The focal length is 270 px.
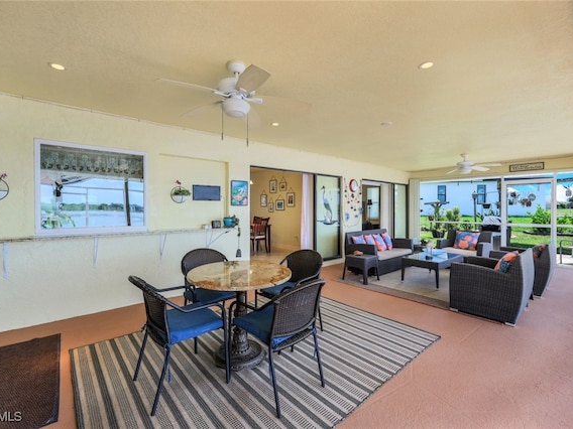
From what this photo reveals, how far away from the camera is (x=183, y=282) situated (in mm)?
4111

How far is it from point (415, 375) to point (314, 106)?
2779 millimetres

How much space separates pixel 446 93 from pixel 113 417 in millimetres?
3881

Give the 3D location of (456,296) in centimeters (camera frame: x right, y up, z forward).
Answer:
(214, -104, 355)

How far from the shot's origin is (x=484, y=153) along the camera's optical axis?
597 centimetres

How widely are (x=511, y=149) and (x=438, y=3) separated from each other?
5.37 m

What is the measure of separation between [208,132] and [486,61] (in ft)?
11.2

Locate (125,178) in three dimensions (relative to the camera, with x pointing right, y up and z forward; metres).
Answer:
(-2.15, 0.48, 3.54)

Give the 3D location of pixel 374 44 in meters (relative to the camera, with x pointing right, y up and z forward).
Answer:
(0.62, 1.20, 1.96)

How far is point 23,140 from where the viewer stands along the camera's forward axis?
112 inches

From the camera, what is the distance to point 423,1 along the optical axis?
1.56 metres

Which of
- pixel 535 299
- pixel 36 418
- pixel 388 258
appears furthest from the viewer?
pixel 388 258

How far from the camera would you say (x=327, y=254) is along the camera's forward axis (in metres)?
6.56

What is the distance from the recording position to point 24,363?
2252 mm

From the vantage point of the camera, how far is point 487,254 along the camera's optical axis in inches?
218

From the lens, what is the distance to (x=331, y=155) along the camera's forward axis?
20.1 feet

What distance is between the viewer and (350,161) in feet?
22.0

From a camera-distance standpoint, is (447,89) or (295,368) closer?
(295,368)

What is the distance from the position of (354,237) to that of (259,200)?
13.7 feet

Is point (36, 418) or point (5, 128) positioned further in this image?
point (5, 128)

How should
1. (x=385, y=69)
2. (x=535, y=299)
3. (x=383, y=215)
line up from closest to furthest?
(x=385, y=69) → (x=535, y=299) → (x=383, y=215)

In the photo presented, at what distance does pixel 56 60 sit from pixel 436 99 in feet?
11.6

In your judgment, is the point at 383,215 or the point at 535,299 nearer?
the point at 535,299
